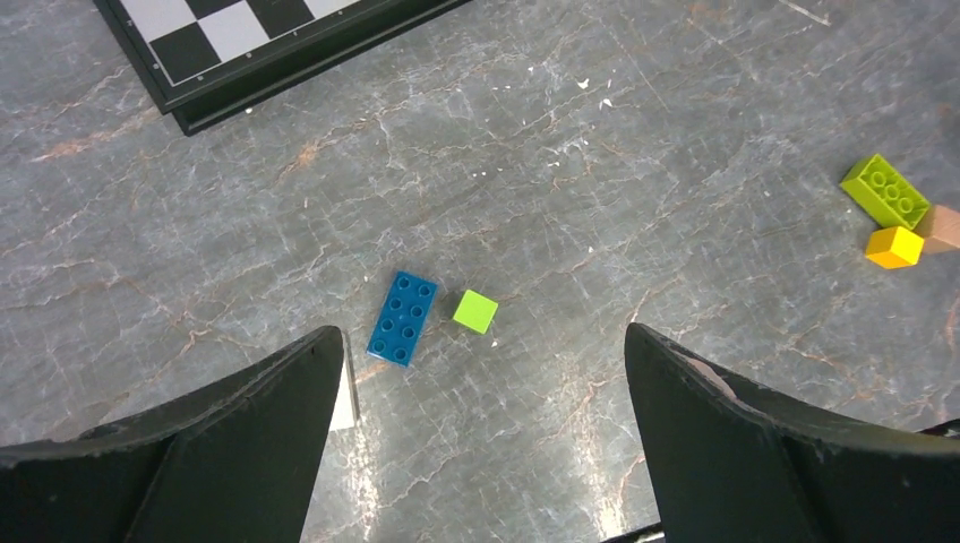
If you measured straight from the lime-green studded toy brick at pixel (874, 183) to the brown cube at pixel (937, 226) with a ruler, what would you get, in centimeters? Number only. 6.0
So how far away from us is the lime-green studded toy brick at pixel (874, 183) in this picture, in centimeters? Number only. 40.9
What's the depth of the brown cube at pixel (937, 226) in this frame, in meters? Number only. 0.402
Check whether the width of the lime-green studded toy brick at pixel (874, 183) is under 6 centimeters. Yes.
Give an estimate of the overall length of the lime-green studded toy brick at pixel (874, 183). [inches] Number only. 2.8
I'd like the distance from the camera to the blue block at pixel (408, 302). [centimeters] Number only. 35.2
